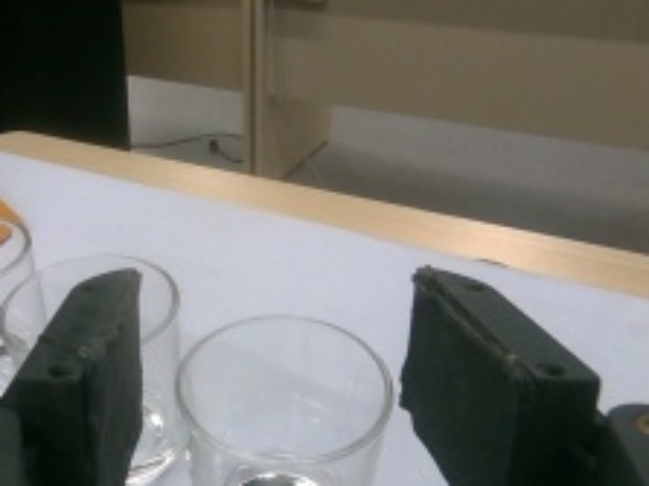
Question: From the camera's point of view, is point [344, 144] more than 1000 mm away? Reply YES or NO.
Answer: YES

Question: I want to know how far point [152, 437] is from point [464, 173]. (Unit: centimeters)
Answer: 211.2 cm

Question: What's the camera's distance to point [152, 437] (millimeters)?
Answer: 253 mm

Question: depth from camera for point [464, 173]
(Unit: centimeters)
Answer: 227.2 cm

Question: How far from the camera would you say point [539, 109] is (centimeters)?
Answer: 162.6 cm

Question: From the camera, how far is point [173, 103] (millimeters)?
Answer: 2809 mm

